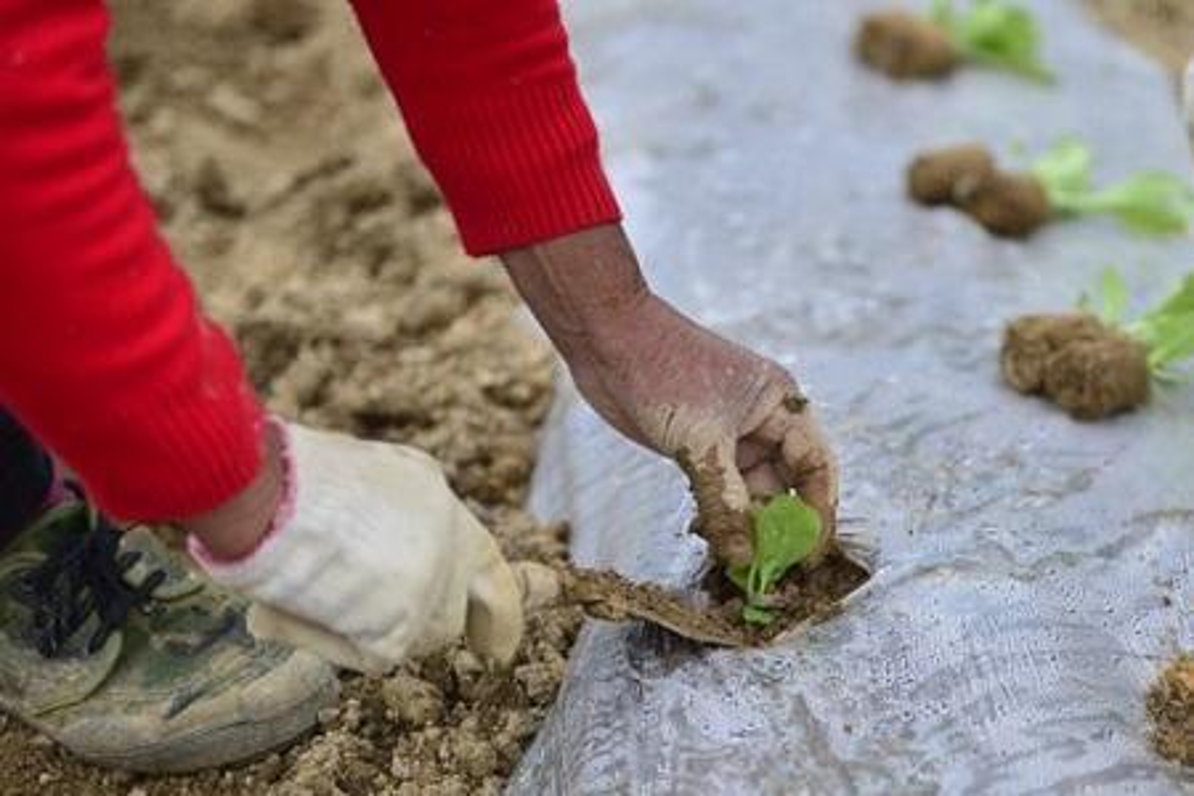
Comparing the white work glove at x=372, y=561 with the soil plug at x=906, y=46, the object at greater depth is the soil plug.
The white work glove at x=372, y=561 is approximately 0.1 m in width.
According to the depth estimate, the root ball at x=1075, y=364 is 1.7 m from the camera.
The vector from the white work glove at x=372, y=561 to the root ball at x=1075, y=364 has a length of 0.5 m.
